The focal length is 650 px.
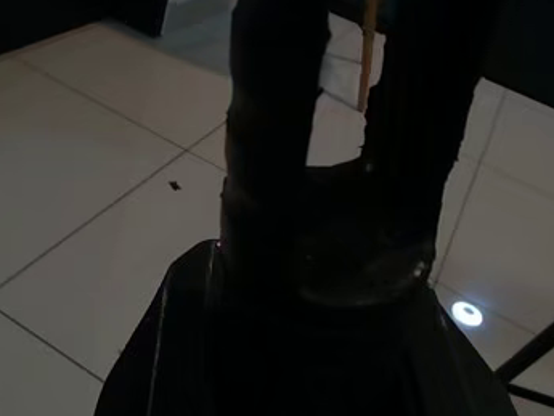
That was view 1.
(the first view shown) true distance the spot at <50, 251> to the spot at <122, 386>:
100.5 centimetres
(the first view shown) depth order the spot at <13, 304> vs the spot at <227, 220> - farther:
The spot at <13, 304>
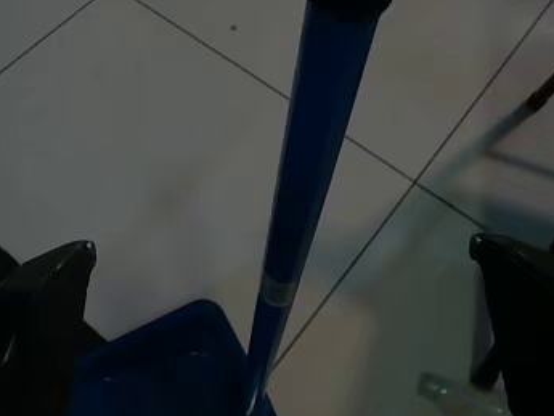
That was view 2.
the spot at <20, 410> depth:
7.6 centimetres
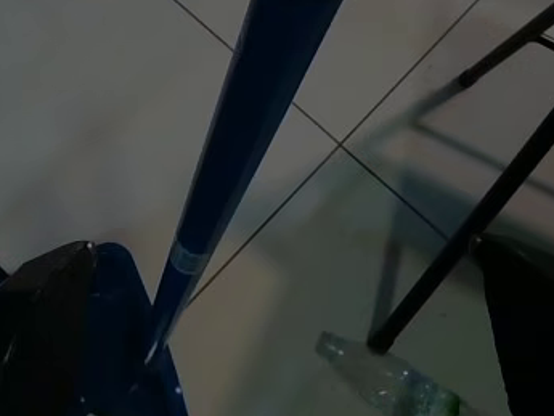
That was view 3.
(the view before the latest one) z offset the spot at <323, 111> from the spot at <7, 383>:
2.3 centimetres
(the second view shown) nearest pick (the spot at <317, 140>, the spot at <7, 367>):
The spot at <7, 367>
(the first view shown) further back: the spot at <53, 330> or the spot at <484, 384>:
The spot at <53, 330>
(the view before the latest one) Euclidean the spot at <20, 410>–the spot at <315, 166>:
5.7 centimetres
